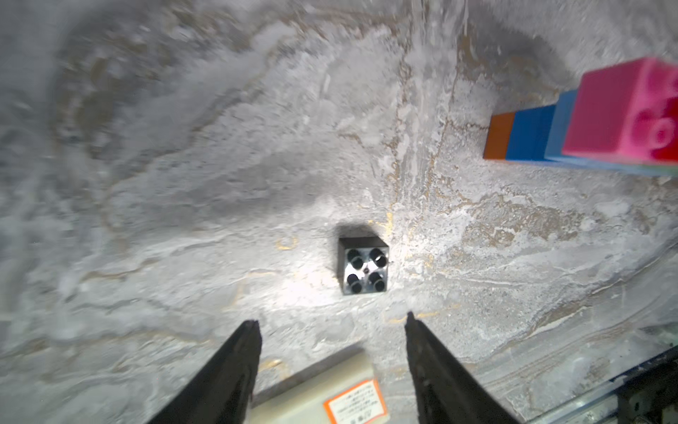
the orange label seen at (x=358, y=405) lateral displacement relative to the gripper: Right by 2 cm
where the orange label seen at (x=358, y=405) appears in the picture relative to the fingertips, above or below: Below
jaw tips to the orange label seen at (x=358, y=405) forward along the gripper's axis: 3 cm
